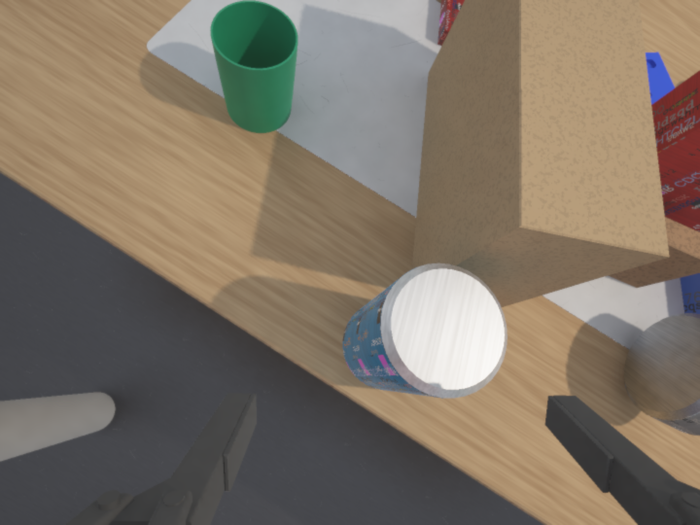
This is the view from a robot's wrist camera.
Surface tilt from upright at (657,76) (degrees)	90°
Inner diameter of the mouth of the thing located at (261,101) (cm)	5.6 cm
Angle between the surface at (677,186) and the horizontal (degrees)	90°
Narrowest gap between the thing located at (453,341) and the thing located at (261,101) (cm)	16.6 cm
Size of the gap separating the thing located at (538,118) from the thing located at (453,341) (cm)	1.4 cm
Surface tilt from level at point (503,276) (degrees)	90°
